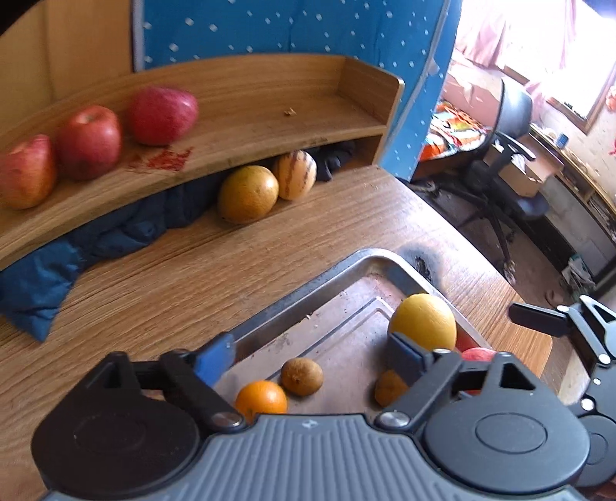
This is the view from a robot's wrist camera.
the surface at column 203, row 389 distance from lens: 7.3 cm
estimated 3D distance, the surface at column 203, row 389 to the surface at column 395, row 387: 15.9 cm
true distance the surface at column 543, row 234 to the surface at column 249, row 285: 234.6 cm
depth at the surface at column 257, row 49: 27.5 cm
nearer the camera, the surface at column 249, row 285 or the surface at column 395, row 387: the surface at column 395, row 387
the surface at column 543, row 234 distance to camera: 165.4 cm
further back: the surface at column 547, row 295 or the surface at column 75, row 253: the surface at column 547, row 295
